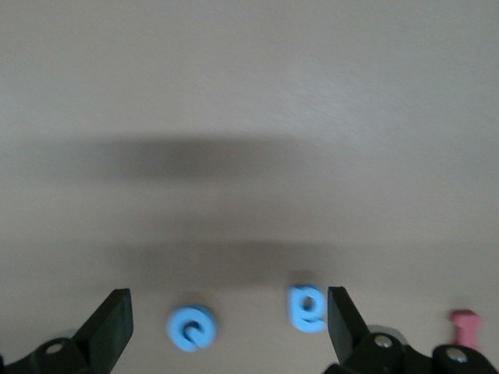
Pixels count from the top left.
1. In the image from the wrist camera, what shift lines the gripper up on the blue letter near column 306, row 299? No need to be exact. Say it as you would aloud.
Five centimetres right and four centimetres down
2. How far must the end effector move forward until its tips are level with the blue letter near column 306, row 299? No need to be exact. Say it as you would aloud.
Seven centimetres
